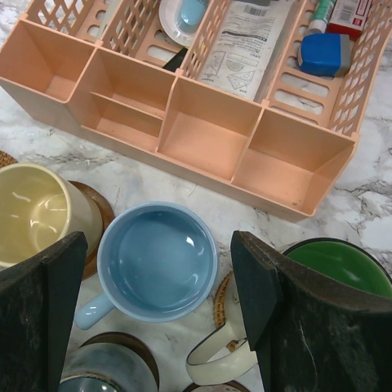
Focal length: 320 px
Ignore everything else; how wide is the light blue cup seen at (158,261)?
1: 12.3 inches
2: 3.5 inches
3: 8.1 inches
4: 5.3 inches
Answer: 2
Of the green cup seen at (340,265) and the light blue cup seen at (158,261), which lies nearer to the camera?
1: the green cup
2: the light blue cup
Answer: 1
